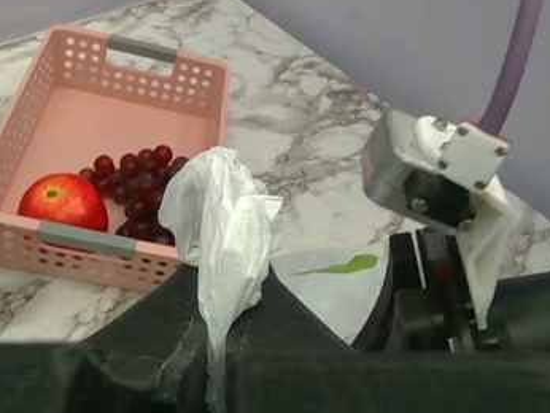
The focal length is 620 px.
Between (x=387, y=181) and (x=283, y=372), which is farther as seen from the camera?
(x=387, y=181)

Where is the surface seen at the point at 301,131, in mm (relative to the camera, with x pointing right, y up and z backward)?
(34, 100, -818)

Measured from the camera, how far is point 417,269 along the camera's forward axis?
270 mm

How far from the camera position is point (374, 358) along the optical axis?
0.116ft

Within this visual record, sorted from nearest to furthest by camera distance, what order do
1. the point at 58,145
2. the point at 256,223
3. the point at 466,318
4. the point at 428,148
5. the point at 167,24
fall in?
the point at 256,223 < the point at 428,148 < the point at 466,318 < the point at 58,145 < the point at 167,24

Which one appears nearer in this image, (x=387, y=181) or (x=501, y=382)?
(x=501, y=382)

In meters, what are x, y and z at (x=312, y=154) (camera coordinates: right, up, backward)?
(0.047, 0.066, -0.791)

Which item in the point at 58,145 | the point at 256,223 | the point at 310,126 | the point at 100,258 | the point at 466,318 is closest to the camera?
the point at 256,223

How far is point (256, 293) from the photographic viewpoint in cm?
10.3

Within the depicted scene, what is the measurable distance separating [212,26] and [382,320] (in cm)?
72.9

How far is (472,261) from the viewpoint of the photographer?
23.5cm

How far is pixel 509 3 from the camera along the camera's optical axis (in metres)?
0.772

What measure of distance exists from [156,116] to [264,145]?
138 millimetres

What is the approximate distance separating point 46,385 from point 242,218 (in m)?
0.071

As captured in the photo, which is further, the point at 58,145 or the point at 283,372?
the point at 58,145

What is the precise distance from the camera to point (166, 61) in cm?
71.7

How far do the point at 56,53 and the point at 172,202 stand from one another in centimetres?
65.4

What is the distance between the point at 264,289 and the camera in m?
0.107

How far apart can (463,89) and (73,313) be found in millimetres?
598

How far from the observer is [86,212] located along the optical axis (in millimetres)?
539

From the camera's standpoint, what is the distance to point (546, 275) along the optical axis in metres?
0.267

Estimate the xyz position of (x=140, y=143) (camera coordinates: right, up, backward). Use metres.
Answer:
(-0.155, 0.073, -0.712)

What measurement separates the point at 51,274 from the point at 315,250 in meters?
0.273
